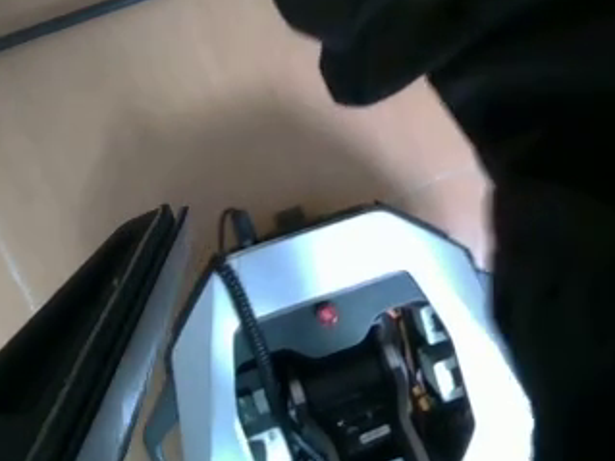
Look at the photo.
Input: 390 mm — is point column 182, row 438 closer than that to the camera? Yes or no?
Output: no
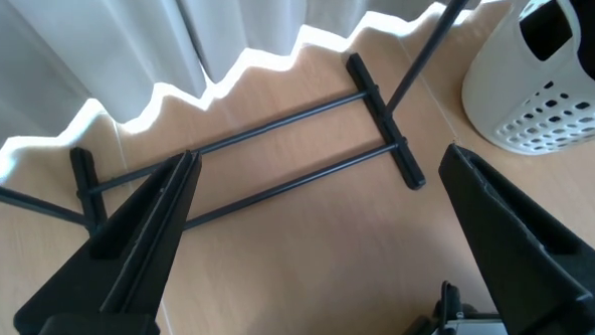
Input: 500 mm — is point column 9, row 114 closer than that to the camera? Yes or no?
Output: no
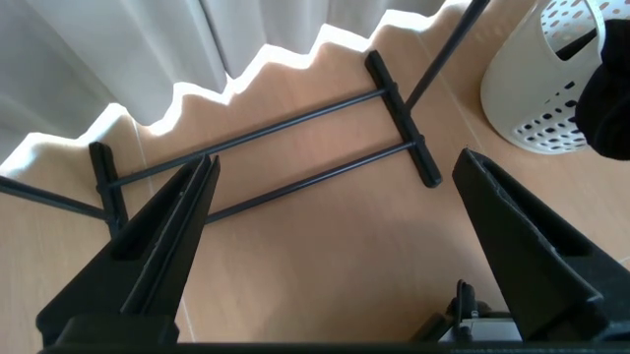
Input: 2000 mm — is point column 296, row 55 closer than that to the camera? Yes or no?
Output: yes
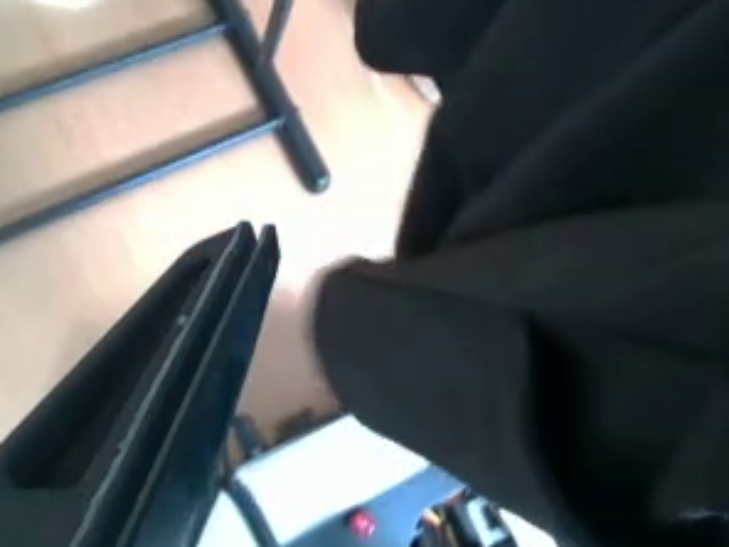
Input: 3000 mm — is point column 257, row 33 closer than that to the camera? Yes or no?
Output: yes
